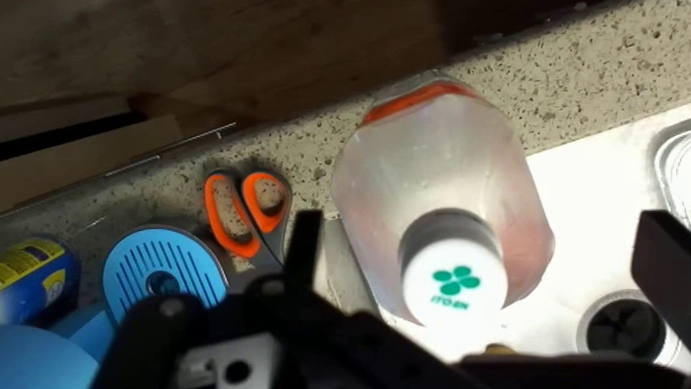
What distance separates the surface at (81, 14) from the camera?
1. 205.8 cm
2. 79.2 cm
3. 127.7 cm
3.
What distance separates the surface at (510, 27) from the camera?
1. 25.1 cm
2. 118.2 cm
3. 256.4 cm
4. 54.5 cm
2.
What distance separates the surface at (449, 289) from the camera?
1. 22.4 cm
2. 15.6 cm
2.
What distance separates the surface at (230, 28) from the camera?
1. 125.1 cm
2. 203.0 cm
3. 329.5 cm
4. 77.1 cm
1.
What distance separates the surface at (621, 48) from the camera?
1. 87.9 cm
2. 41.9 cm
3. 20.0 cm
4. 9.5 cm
2.
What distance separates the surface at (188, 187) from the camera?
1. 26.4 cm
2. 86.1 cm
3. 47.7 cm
3.
